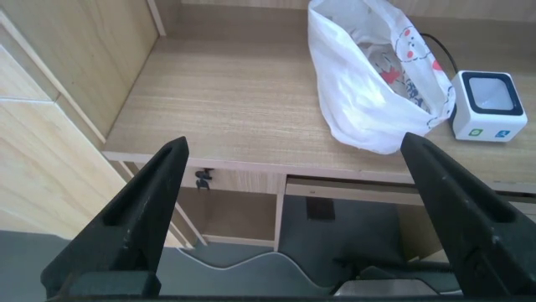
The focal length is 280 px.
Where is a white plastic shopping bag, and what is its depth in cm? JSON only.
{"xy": [368, 85], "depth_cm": 39.8}
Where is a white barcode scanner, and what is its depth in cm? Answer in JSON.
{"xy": [490, 106], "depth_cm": 45.6}
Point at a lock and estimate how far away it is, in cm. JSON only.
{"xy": [201, 179], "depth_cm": 50.8}
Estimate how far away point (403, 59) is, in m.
0.499
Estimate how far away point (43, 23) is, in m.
0.344
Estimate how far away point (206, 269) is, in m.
1.041
